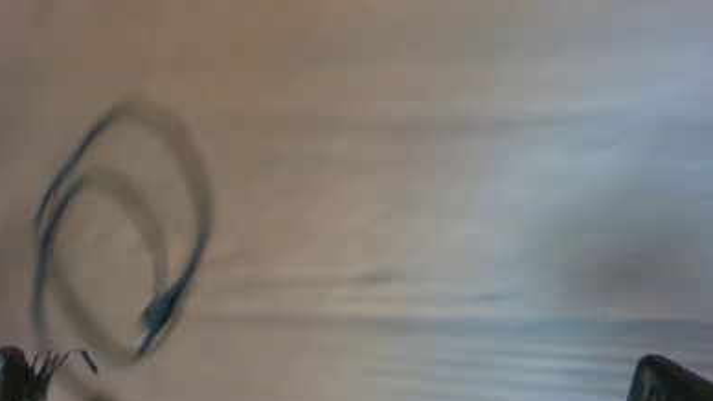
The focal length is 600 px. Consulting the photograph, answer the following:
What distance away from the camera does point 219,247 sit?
16.40 inches

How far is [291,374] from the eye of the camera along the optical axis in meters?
0.387

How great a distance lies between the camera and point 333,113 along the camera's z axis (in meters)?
0.381

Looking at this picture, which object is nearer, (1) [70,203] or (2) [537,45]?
(2) [537,45]

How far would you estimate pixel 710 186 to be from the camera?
0.289m

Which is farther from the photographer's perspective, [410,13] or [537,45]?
[410,13]

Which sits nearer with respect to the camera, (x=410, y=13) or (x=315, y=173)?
(x=410, y=13)

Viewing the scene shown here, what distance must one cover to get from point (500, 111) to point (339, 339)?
16.8 centimetres

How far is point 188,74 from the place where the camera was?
1.431ft

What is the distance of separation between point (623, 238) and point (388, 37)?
17.7 centimetres

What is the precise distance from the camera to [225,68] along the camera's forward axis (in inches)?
16.56

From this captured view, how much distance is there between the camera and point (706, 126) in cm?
29.0

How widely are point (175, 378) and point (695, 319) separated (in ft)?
1.081

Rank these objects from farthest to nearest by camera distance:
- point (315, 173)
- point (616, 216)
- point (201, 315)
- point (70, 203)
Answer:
1. point (70, 203)
2. point (201, 315)
3. point (315, 173)
4. point (616, 216)

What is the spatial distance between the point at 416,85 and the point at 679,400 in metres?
0.290

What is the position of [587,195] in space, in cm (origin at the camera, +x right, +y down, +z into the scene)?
(12.0, -0.3, 31.3)

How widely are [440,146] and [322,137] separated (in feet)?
0.261

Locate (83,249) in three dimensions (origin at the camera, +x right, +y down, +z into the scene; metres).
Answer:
(-0.220, 0.039, 0.476)

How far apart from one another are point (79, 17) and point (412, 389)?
40.1 cm

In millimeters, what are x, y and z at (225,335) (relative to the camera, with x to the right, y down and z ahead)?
(-90, 92, 411)

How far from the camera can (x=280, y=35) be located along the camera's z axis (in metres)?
0.401

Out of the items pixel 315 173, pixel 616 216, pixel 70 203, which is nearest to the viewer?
pixel 616 216

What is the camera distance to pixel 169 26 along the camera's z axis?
1.462 feet
